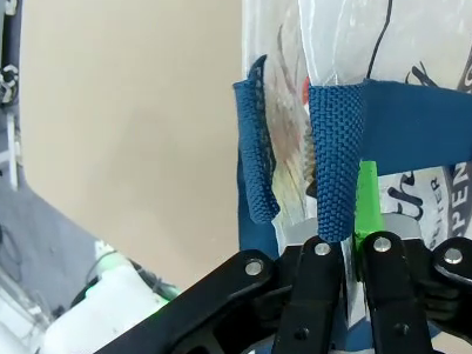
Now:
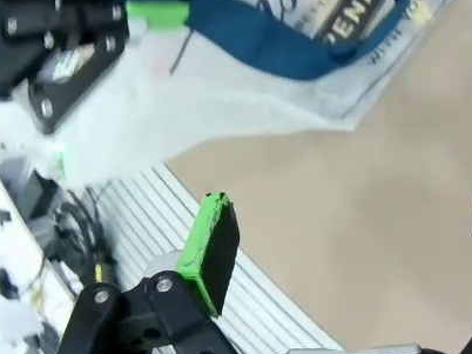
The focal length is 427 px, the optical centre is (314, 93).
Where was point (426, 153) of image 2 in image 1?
out of view
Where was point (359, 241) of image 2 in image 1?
out of view
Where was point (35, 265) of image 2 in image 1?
out of view
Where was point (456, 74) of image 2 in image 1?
out of view
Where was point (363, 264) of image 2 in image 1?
out of view
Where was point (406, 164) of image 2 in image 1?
out of view
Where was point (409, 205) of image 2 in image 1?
out of view
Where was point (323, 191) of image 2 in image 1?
hidden
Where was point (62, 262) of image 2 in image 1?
out of view
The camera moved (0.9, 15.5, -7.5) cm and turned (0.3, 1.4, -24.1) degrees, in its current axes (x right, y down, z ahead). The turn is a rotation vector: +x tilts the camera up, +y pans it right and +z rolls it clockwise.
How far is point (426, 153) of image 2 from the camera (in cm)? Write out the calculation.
In image 1: out of view, so can't triangulate
Depth ≈ 43.2 cm
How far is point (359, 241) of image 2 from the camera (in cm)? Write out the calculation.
In image 1: out of view, so can't triangulate
Depth ≈ 45.2 cm
